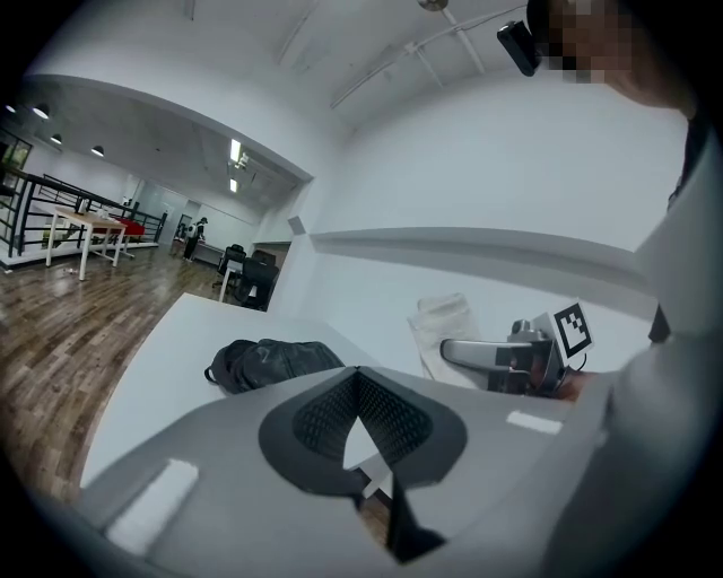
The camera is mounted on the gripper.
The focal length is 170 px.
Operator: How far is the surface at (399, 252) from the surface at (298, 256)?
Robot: About 1.13 m.
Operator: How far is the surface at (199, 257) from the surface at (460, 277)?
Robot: About 6.53 m.
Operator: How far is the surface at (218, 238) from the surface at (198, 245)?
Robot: About 0.70 m.
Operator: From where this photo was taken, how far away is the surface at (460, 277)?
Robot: About 0.73 m.
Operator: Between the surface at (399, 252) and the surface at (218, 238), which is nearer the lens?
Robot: The surface at (399, 252).
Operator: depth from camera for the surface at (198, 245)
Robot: About 4.19 m.
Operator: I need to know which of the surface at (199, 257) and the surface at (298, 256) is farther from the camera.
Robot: The surface at (199, 257).
